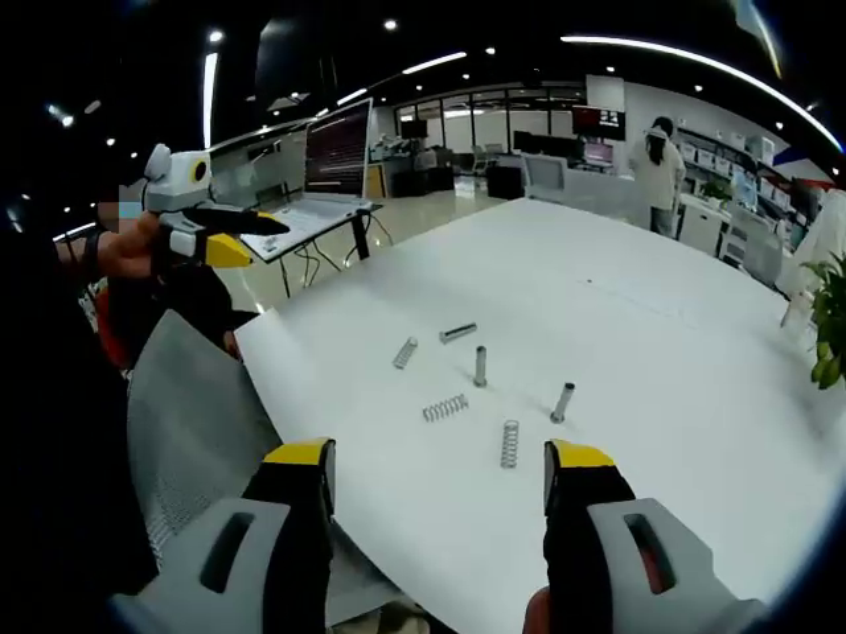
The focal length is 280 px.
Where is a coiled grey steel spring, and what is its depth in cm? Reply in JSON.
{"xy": [456, 403], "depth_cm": 31.8}
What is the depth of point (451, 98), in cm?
453.9
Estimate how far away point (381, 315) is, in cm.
48.0
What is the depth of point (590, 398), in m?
0.296
